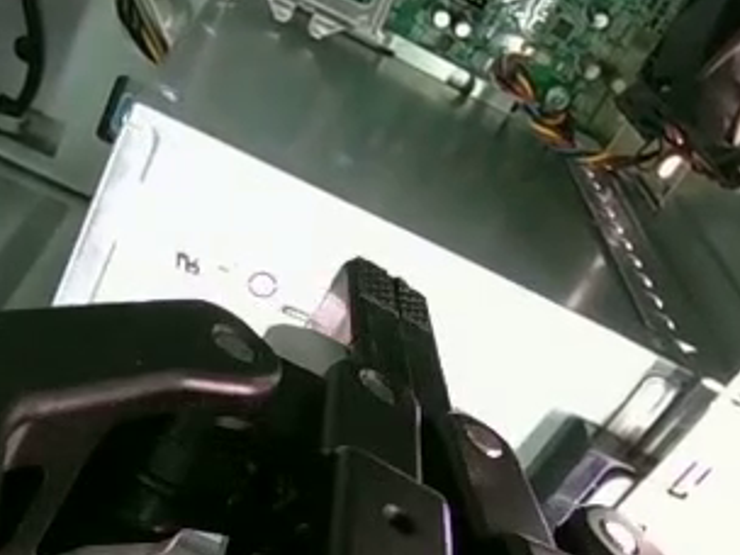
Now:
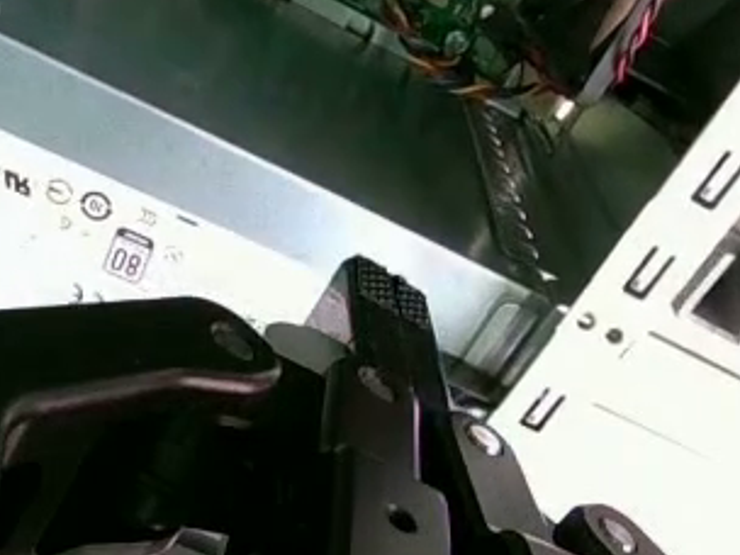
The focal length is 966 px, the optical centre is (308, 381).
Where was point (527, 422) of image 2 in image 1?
[673, 491]
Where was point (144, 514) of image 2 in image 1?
on the gripper
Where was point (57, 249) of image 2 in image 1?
hidden
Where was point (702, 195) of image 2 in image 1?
out of view
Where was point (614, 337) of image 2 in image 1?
out of view
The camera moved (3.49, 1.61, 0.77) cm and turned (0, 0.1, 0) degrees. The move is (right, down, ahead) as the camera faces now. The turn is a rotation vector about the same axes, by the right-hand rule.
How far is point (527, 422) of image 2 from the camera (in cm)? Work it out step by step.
Same point in image 1: (673, 491)
Lens distortion: small
Without the rotation = (673, 491) rotated by (0, -0.1, 0) degrees = (671, 491)
Parallax in x = 671 - 527 = 144 px
Pixels from centre = 671 - 308 = 363 px
Depth = (focal length × move right - pixels from centre × move ahead) / parallax = (966 × 3.49 - 363 × 0.77) / 144 = (3371.34 - 279.51) / 144 = 3091.83 / 144 = 21.5 cm
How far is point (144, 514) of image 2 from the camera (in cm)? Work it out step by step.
Same point in image 1: it moves with the camera, so can't triangulate
Depth by eye ≈ 10.6 cm
